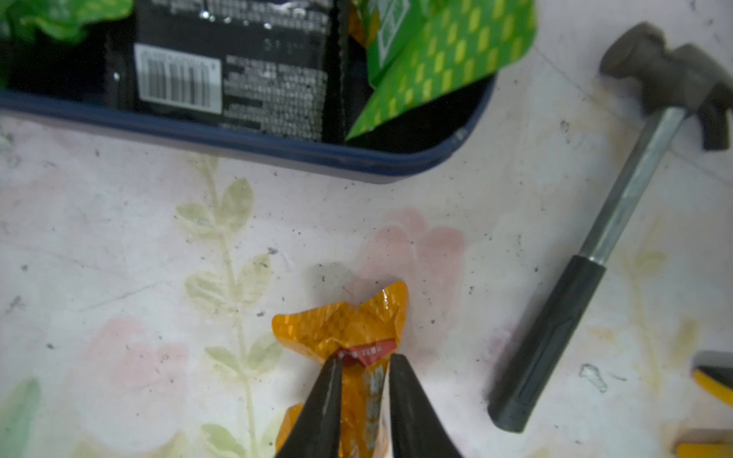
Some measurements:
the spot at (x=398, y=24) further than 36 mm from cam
yep
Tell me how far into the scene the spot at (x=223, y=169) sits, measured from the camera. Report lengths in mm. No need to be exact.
about 115 mm
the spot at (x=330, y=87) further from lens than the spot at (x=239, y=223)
nope
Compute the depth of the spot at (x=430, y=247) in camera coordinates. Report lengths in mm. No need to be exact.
about 120 mm
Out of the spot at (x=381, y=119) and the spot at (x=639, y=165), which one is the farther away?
the spot at (x=639, y=165)
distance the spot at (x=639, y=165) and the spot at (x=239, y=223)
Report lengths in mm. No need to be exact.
about 174 mm
